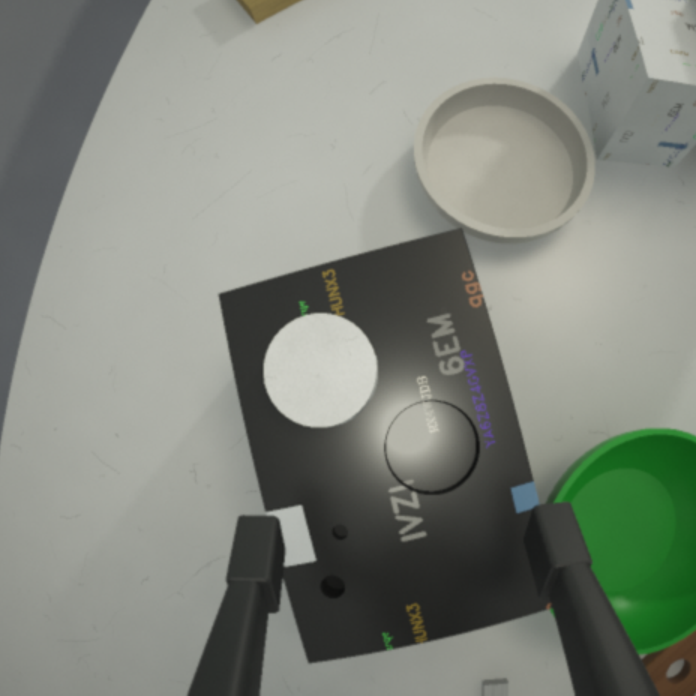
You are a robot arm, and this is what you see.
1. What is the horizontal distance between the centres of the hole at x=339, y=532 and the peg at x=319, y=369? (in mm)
52
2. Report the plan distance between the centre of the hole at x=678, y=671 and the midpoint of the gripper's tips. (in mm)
173
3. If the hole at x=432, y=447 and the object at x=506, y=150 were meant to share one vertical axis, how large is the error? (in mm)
138
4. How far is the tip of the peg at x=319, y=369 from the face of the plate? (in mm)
9
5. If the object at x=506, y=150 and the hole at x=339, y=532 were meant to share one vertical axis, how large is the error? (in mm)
174
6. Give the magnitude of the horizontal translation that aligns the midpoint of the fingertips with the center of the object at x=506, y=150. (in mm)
160
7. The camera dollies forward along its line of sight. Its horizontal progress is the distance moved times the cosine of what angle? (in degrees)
79
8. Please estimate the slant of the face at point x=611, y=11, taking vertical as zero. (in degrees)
0
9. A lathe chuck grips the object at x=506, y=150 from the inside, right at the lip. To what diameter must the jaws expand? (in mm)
80
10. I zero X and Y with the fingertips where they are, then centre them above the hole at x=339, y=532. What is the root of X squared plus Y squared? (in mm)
23
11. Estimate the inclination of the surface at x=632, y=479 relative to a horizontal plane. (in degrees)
0
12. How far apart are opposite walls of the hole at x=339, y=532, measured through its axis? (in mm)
5
